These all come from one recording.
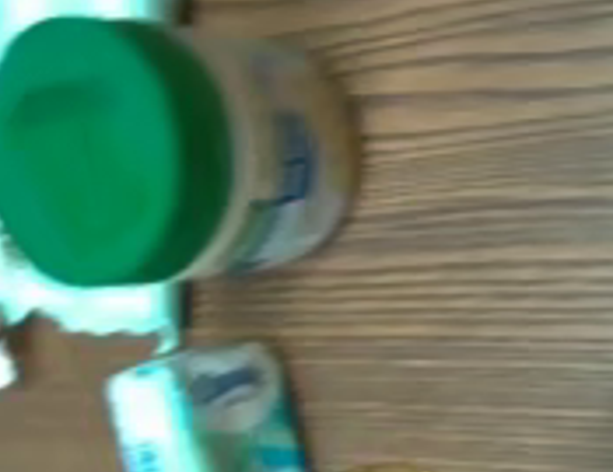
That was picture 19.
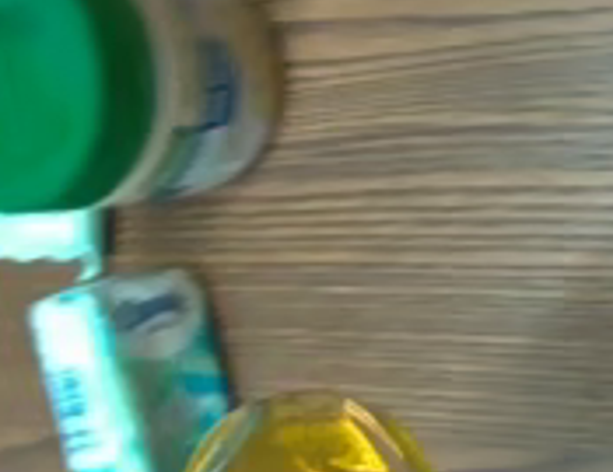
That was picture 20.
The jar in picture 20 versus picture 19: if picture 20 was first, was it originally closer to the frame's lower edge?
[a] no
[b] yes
a
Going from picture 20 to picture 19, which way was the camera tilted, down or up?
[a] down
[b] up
b
